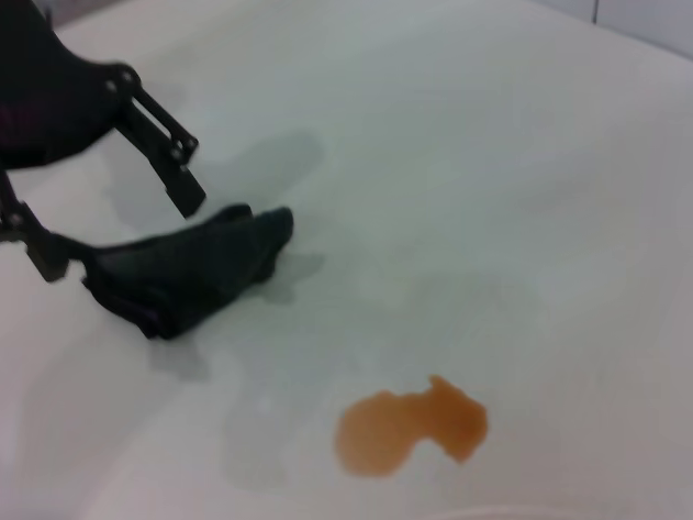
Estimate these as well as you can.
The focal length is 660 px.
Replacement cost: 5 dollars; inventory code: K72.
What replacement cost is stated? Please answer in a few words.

5 dollars

Order the spot at pixel <108, 484> and the rag at pixel <192, 276> by distance to the camera: which is closest?

The spot at pixel <108, 484>, it seems.

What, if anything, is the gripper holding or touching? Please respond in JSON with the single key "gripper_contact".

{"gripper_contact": "dark cloth"}

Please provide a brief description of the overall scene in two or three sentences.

A dark robotic gripper enters from the left above a pale, smooth surface, with a crumpled dark cloth at its fingers. An orange-brown patch with an irregular outline, rounded at one end, lies on the surface nearby. The image is somewhat blurry, and soft shadows fall across the surface.

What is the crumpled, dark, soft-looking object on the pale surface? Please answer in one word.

Cloth

